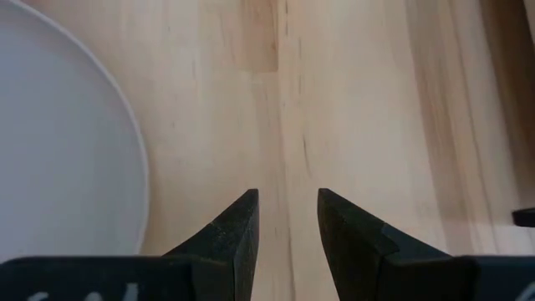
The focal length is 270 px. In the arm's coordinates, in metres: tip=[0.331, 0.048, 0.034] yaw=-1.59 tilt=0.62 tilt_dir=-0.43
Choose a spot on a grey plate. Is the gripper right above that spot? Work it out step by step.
Grey plate: at (75, 186)
Where the gripper would land: (261, 201)
Gap right in the image ≈ -0.094 m
Gap up in the image ≈ 0.005 m
Image right, in the arm's axes = (cos(yaw), sin(yaw)) = (cos(-1.59), sin(-1.59)) = (-0.019, -1.000)
Image up, in the arm's axes = (-sin(yaw), cos(yaw)) = (1.000, -0.019)
Move = gap right × image right + gap up × image up = -0.094 × (-0.019, -1.000) + 0.005 × (1.000, -0.019) = (0.007, 0.094) m
Target = tip + move = (0.331, 0.048) + (0.007, 0.094) = (0.338, 0.142) m
Length of the move = √(0.007² + 0.094²) = 0.094 m
Lined up (within 0.02 m)? 0.094 ≥ 0.02, so no
